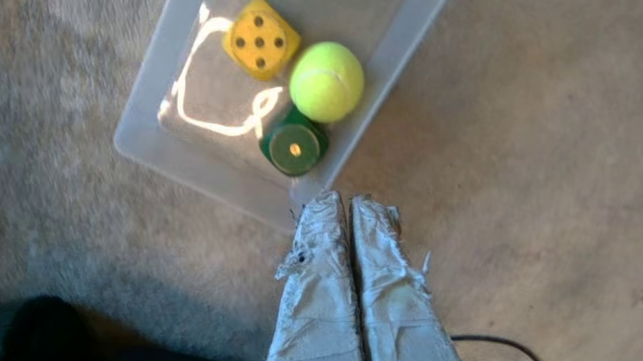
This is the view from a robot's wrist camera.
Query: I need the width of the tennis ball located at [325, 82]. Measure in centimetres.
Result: 6.4 centimetres
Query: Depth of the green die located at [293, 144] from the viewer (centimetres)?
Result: 36.8 centimetres
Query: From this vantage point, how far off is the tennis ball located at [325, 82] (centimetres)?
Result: 33.9 centimetres
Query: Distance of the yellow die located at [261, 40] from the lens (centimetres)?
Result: 33.0 centimetres
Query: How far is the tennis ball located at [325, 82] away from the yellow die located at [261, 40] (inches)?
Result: 2.4 inches
